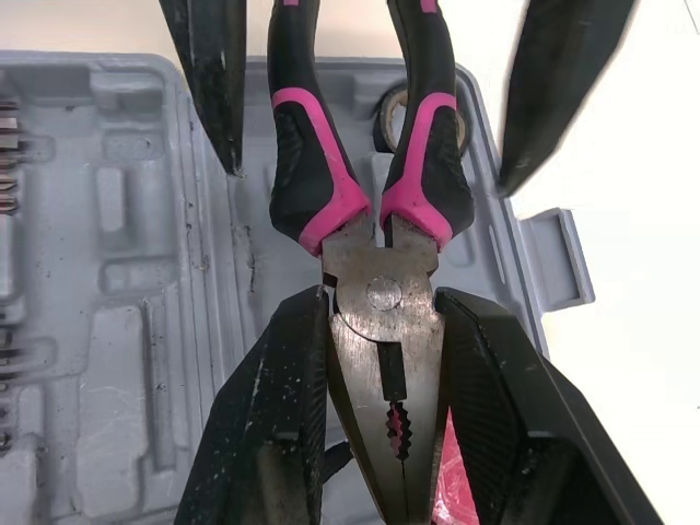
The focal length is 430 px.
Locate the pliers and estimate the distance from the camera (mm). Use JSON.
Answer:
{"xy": [318, 186], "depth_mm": 95}

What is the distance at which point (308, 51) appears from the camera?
0.365 ft

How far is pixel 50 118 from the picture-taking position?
16.2 cm

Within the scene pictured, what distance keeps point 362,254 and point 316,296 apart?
14 millimetres

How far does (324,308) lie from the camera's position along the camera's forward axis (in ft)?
0.285

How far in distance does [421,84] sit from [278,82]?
3.7 centimetres

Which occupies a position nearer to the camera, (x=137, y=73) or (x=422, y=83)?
(x=422, y=83)

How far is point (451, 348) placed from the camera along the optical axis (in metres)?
0.085

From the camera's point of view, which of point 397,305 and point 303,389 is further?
point 397,305

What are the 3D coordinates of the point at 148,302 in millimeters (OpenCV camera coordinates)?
(-71, 13, 149)

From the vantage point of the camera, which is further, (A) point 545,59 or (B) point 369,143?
(B) point 369,143

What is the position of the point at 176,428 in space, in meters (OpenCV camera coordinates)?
(-0.056, 0.053, 0.138)

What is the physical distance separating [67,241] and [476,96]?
7.01 inches

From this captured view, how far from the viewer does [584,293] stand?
0.161 meters

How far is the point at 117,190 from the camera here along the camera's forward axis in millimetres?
159

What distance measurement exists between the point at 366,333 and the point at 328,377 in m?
0.012

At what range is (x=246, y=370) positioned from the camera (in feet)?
0.221

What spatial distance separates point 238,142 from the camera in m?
0.100
